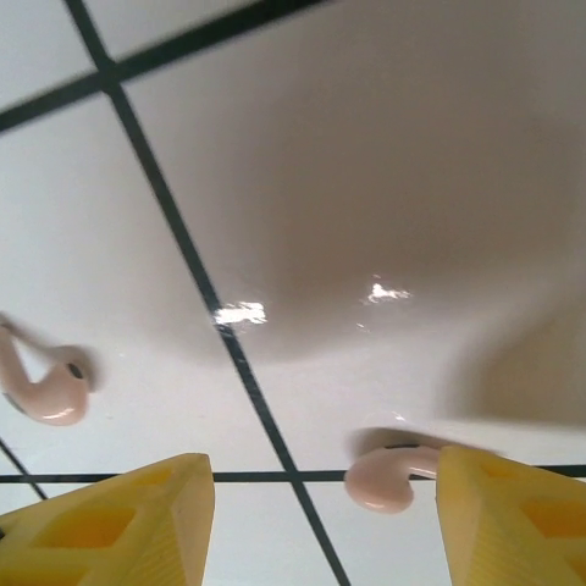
A person stands in front of the camera, facing it. Which of their hands, left or right, is nearer to the white floor tile @ column 64, row 247? Answer: right
To get the earbud @ column 379, row 476 sliding toward the white floor tile @ column 64, row 247, which side of it do I hit, right or left, camera view? Answer: right
